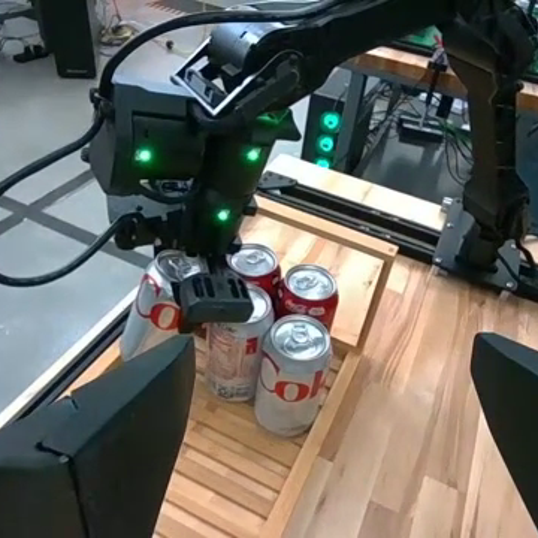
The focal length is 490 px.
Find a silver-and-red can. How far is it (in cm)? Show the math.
Location: (310, 286)
Opposite edges: (281, 286), (338, 301)
Size in pixels = √((338 − 281)² + (301 − 286)²) = 59 px
Real size ≈ 6.0 cm
Distance = focal length × real size / size in pixels = 490 × 6.0 / 59 = 49.8 cm
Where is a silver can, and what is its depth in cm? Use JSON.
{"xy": [233, 368], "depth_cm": 48.8}
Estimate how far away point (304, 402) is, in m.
0.466
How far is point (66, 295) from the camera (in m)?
1.741
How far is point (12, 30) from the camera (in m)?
3.486
